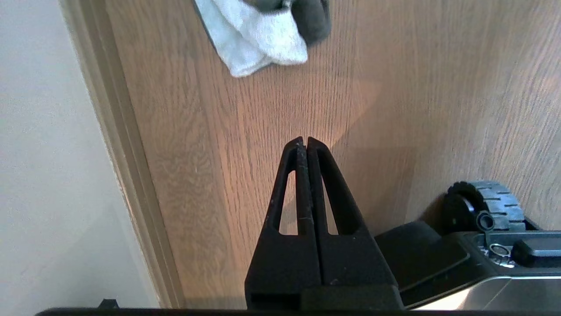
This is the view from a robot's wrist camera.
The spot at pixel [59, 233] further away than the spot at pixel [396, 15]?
No
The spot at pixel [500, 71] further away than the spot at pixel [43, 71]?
Yes
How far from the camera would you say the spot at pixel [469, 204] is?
About 470 millimetres.
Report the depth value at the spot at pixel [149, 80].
Roughly 464 millimetres.
